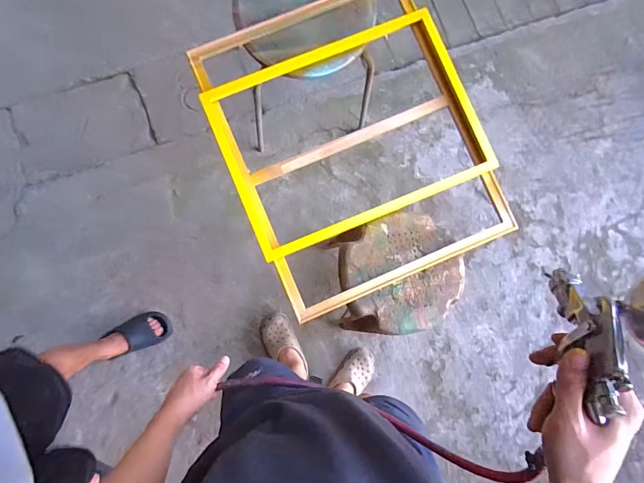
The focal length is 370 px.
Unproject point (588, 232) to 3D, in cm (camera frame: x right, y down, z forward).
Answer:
(105.7, -3.3, 148.1)

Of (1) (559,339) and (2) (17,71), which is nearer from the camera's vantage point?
(1) (559,339)

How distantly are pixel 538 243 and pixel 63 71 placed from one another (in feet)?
6.317

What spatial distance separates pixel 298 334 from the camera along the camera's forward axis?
138.5cm

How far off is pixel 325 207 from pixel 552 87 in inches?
41.43

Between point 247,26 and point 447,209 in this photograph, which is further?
point 447,209

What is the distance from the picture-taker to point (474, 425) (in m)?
1.342

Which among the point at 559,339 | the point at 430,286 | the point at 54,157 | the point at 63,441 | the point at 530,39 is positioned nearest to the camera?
the point at 559,339

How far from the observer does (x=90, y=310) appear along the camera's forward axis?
132.9cm

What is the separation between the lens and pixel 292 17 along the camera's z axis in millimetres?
1029

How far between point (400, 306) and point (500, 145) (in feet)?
3.160

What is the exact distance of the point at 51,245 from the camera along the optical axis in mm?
1308

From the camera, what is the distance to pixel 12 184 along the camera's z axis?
4.390 ft

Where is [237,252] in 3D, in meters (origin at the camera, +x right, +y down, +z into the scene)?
(-0.307, 0.045, 1.372)

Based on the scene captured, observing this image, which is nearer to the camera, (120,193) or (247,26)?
(247,26)

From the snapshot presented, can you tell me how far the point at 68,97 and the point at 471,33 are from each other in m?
1.603

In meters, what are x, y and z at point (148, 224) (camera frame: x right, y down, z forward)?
(-0.630, -0.058, 1.367)

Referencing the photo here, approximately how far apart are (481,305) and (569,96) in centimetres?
94.1

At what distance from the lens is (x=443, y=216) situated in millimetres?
1460

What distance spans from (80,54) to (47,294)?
2.977 feet

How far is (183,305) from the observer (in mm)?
1347

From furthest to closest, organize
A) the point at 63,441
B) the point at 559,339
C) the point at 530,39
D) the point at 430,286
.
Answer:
the point at 530,39 > the point at 63,441 > the point at 430,286 > the point at 559,339

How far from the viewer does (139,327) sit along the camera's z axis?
1.325m
